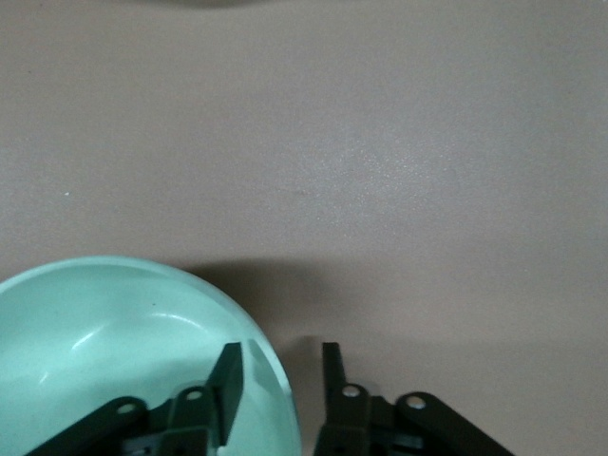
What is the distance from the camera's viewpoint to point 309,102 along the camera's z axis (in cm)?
17.4

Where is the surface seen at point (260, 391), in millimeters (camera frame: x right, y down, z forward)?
(-20, 70, 159)

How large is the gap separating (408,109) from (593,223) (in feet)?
0.346

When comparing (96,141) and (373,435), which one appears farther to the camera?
(96,141)

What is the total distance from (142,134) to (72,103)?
0.036 metres

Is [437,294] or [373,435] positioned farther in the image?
[437,294]

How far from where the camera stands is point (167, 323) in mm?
162

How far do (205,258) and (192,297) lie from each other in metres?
0.022

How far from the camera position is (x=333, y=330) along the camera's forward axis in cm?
17.5

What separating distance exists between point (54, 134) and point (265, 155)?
0.100m

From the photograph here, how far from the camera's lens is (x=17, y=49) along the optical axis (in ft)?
0.562

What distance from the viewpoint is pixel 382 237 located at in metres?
0.175

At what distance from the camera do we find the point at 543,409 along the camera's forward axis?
0.176 m

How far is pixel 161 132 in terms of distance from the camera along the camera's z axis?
0.173m

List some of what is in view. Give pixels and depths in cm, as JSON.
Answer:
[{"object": "green bowl", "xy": [105, 361], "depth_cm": 16.0}]

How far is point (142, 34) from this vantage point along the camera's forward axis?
172 mm

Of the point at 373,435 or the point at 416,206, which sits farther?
the point at 416,206

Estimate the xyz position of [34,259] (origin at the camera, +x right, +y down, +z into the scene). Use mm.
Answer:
(-128, 14, 172)
